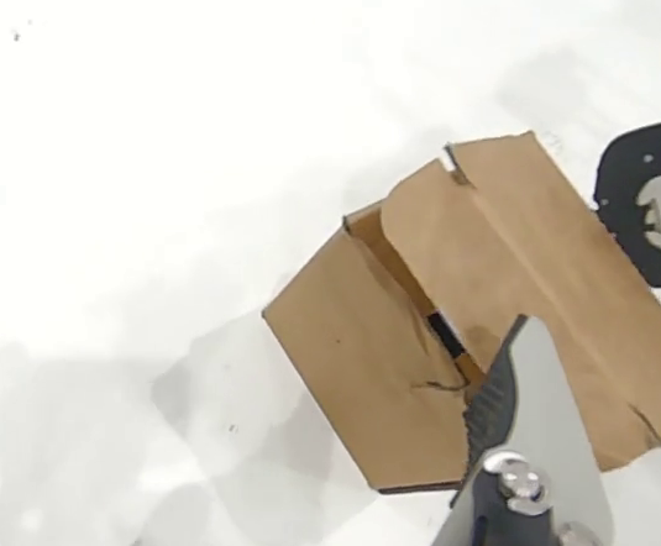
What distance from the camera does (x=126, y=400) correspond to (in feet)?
0.65

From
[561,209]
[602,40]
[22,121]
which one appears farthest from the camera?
[602,40]

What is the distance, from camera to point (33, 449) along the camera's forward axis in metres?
0.18

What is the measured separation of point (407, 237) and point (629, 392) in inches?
2.87

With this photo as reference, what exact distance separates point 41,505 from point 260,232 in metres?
0.13

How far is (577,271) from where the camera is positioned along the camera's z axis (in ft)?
0.60

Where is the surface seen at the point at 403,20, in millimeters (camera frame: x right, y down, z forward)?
(38, -133, 330)

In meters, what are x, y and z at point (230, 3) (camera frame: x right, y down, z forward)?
(-0.048, -0.133, 0.290)

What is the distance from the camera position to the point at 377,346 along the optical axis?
0.637 feet

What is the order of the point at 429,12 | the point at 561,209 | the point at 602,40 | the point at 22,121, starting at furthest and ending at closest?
the point at 602,40 > the point at 429,12 > the point at 22,121 > the point at 561,209

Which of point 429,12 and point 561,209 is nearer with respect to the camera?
point 561,209

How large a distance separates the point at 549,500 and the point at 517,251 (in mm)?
89

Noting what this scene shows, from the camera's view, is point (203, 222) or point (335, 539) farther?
point (203, 222)

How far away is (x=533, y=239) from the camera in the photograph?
175 mm

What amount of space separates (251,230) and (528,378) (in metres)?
0.16

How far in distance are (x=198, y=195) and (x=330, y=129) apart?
75mm

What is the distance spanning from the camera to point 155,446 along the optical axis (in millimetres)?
198

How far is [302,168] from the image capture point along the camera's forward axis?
268 millimetres

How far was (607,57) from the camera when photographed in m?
0.38

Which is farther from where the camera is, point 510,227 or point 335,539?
point 335,539

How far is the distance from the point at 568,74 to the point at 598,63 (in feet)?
0.09

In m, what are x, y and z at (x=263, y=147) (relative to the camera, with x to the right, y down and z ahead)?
(-0.029, -0.056, 0.265)

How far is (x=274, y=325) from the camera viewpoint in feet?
0.75
